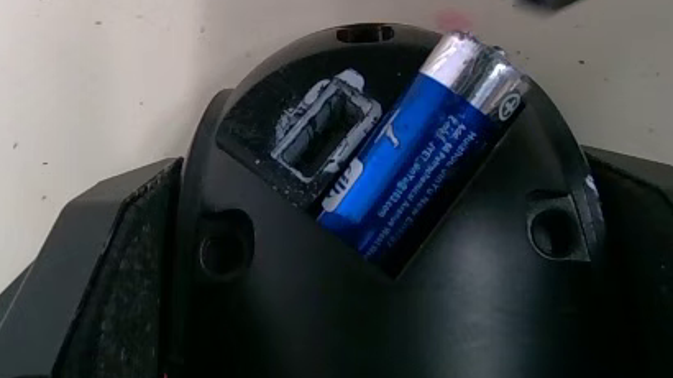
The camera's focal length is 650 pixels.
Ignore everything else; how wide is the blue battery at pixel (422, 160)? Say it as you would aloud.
twelve millimetres
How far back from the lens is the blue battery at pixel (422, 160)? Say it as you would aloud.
eighty-one millimetres
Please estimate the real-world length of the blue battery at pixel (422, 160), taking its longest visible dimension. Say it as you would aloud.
thirty-one millimetres
